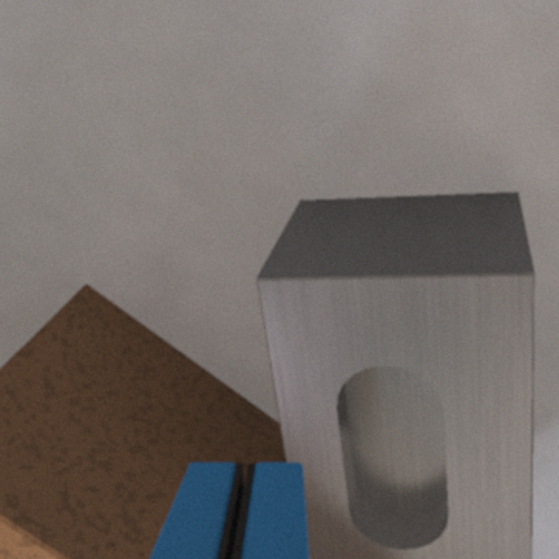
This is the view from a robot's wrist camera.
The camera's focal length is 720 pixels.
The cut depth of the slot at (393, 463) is 1.2 centimeters.
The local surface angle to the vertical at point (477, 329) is 90 degrees.
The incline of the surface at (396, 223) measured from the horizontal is 90 degrees.
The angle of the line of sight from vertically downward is 31 degrees.
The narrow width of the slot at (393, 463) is 2.5 centimeters.
